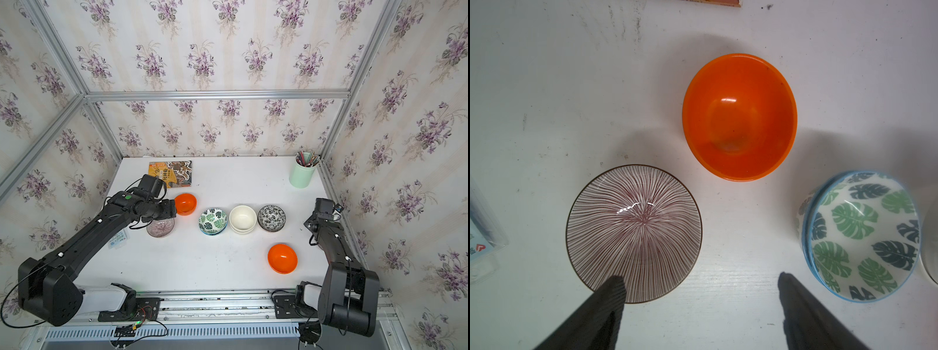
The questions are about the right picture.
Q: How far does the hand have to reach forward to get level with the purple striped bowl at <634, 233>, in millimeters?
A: Roughly 101 mm.
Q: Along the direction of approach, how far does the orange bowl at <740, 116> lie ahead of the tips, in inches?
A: Roughly 6.7 in ahead of the tips.
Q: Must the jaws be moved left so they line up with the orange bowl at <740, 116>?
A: no
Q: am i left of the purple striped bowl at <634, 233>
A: no
